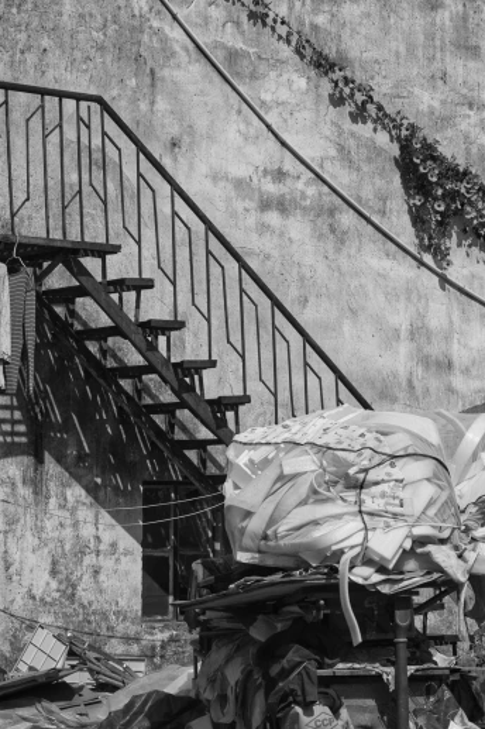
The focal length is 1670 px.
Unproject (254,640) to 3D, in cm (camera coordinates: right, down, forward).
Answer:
(8, 182, 1098)

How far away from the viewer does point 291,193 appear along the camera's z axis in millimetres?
15551

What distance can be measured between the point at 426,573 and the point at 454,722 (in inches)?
38.3

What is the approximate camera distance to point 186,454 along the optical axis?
14.3 meters

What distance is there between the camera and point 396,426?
11.2 m

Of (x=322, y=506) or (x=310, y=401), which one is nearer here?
(x=322, y=506)

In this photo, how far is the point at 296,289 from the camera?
15.5 meters

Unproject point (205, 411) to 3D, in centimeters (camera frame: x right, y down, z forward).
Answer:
(-30, 37, 1338)

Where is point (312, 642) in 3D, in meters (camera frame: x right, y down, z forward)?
(0.46, 1.82, 10.94)

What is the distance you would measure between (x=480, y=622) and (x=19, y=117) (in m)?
5.58

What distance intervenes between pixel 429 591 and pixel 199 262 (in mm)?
4948

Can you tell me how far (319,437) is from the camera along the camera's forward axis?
11197 mm

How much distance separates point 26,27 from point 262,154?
256cm

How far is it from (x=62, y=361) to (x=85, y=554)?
163 cm

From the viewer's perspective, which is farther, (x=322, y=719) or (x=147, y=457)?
(x=147, y=457)

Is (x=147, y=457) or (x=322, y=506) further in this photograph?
(x=147, y=457)

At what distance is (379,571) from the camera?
10.5 metres

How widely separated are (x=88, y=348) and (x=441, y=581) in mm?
4586

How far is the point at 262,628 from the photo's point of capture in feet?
35.3

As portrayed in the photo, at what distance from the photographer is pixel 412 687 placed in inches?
425

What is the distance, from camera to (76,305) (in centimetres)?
1410
